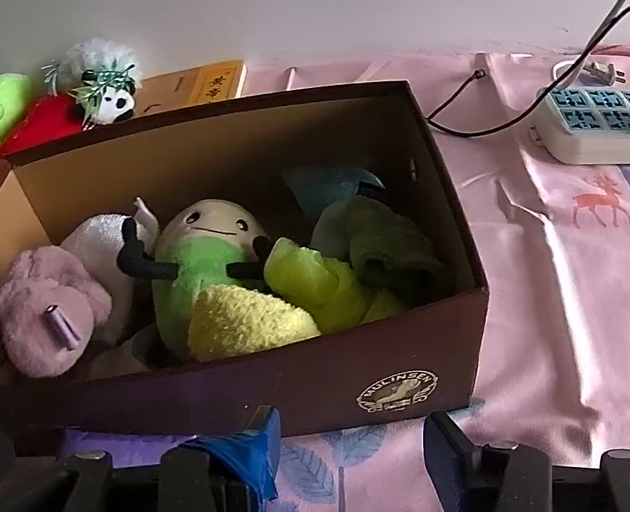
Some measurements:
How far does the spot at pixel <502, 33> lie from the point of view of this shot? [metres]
0.591
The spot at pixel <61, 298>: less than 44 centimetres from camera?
Yes
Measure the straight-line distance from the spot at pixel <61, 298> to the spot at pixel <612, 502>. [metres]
0.241
